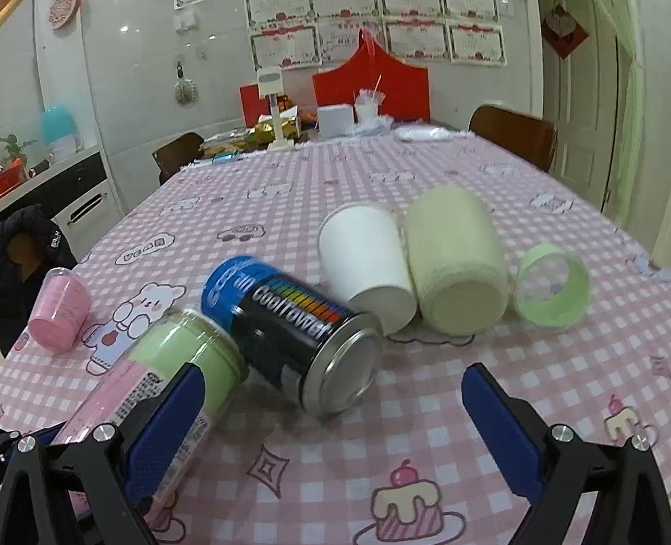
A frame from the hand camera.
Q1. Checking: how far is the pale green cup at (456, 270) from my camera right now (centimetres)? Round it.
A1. about 19 centimetres

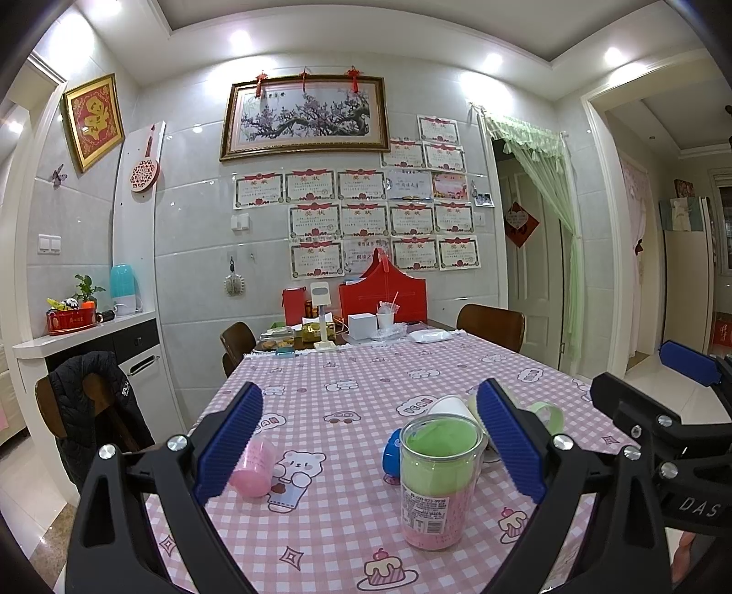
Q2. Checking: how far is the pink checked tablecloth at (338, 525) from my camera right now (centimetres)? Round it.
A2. about 24 centimetres

